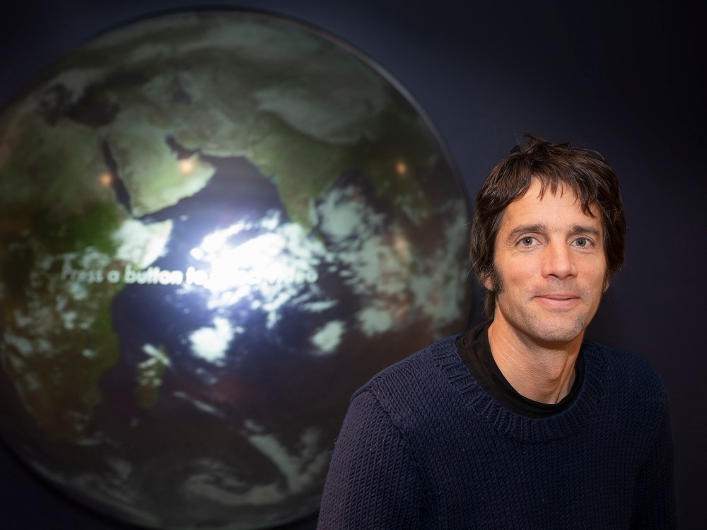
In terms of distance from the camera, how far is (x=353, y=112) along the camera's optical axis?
1469 mm

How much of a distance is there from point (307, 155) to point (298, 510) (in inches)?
30.7

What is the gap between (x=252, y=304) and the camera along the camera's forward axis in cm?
139

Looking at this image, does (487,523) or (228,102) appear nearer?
(487,523)

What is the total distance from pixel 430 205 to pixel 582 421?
0.63 metres

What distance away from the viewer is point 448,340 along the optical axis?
109cm

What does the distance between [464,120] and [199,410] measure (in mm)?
937

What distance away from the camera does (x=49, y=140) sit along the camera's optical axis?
1.40 metres

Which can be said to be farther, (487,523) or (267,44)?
(267,44)

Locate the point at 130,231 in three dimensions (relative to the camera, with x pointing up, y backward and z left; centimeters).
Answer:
(7, -137, 45)

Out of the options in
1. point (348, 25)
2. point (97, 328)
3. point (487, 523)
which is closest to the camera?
point (487, 523)

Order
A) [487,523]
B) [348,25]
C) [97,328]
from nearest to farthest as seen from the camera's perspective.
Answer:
[487,523], [97,328], [348,25]

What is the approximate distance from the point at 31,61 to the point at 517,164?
3.92 ft

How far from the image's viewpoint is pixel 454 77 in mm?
1700

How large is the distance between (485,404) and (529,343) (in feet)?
0.36

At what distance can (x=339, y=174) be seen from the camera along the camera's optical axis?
143 centimetres

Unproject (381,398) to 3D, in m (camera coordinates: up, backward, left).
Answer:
(-0.19, -0.96, -0.04)

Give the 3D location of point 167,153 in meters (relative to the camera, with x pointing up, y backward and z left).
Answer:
(0.22, -1.37, 0.37)

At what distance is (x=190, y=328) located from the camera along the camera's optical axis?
4.51 ft

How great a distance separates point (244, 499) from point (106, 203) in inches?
26.8

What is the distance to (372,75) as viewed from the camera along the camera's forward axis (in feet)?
5.07

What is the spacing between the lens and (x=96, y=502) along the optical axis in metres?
1.49

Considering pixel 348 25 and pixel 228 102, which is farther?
pixel 348 25
